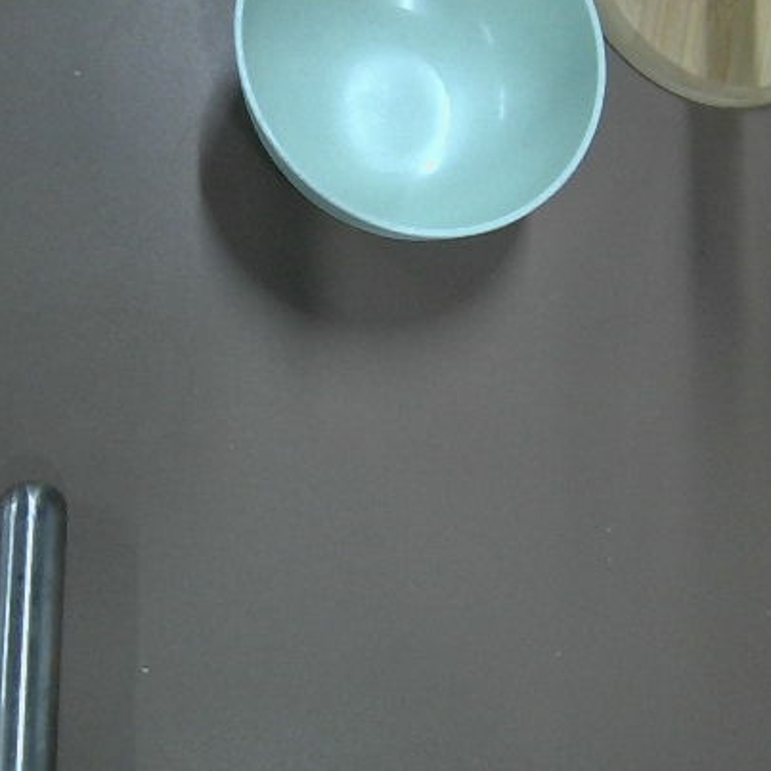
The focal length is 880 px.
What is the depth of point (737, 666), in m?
0.37
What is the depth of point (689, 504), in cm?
37.3
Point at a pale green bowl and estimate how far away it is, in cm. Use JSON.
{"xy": [421, 67], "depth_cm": 35.2}
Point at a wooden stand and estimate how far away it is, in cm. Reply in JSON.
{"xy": [731, 16], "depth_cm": 38.7}
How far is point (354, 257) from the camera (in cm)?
35.0
